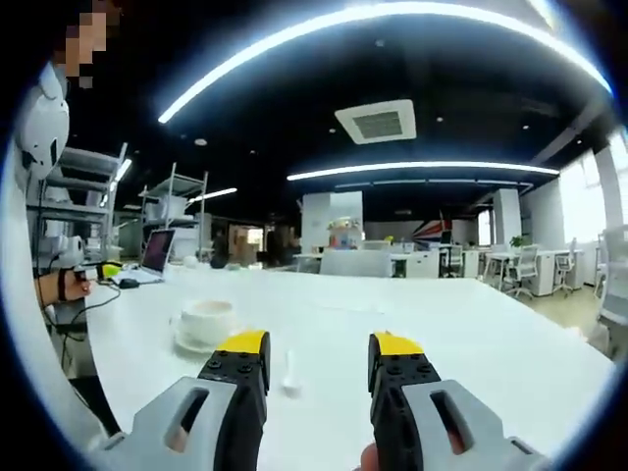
(1) Depth reading at the white spoon at x=289, y=374, in feet?
Solution: The picture puts the white spoon at x=289, y=374 at a depth of 0.8 ft.
(2) Tell me the distance from the viewpoint to the white tabletop at x=471, y=343. Give it in feet.
Solution: In this image, the depth of the white tabletop at x=471, y=343 is roughly 0.9 ft.
(3) Depth estimate for the spot at pixel x=180, y=184, please. Give it in feet.
Solution: Measured from the camera, the spot at pixel x=180, y=184 is 8.1 ft away.
(4) Identify the one closer to the camera: the spot at pixel x=294, y=286 or the spot at pixel x=372, y=75.
Solution: Looking at the spot at pixel x=294, y=286 and the spot at pixel x=372, y=75, what sits nearer the lens is the spot at pixel x=294, y=286.
(5) Determine whether the spot at pixel x=258, y=92 is located at a distance greater than 4 ft from the camera.
Solution: yes
(6) If I'm looking through this camera, how far away is the spot at pixel x=371, y=253, in feet?
Solution: From where the picture was taken, the spot at pixel x=371, y=253 is about 4.1 ft away.
(7) Measure the straight-line distance from the white tabletop at x=471, y=343 to the white spoon at x=289, y=374. Give it in feet.
Solution: Taking depth into account, the white tabletop at x=471, y=343 and the white spoon at x=289, y=374 are 1.0 ft apart.
(8) What distance is the spot at pixel x=352, y=390 from the camera at, in feet?
Solution: The camera is separated from the spot at pixel x=352, y=390 by 0.7 ft.
